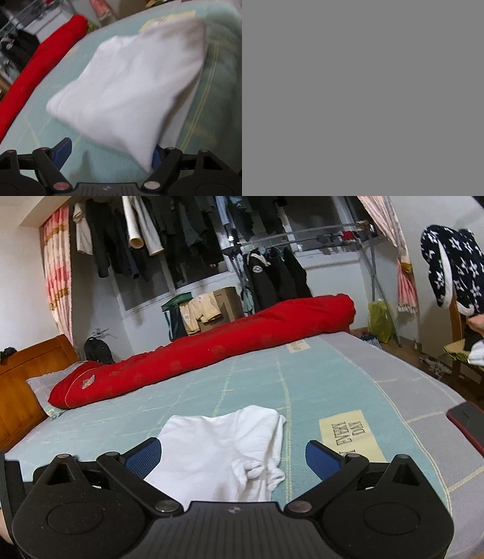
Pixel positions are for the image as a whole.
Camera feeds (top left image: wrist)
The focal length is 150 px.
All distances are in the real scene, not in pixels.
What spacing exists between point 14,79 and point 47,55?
1279mm

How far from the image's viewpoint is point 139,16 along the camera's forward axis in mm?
480

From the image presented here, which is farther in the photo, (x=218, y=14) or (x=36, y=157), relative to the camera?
(x=218, y=14)

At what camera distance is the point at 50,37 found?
32.73 inches

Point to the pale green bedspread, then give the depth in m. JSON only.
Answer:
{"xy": [229, 81], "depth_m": 0.140}

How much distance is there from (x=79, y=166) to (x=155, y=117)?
11.7 centimetres

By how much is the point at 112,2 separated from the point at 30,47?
1.193m

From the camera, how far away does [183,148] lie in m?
0.126

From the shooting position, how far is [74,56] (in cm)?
61.2

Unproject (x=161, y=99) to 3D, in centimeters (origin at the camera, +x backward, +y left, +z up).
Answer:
(-14.5, -3.8, -0.2)

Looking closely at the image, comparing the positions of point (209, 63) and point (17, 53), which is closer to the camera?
point (209, 63)

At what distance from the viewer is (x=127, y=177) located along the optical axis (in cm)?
13.6

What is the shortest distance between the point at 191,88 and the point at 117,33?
385 millimetres

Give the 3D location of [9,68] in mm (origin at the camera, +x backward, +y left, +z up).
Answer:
(-1546, 1379, 393)

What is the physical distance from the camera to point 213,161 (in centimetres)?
7.2

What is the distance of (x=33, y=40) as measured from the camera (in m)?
1.748

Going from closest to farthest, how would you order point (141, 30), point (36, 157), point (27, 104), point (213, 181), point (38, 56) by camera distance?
point (213, 181) < point (36, 157) < point (141, 30) < point (27, 104) < point (38, 56)

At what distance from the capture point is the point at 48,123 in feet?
1.048

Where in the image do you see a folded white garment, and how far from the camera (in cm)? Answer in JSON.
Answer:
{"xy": [129, 81], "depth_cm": 18.3}
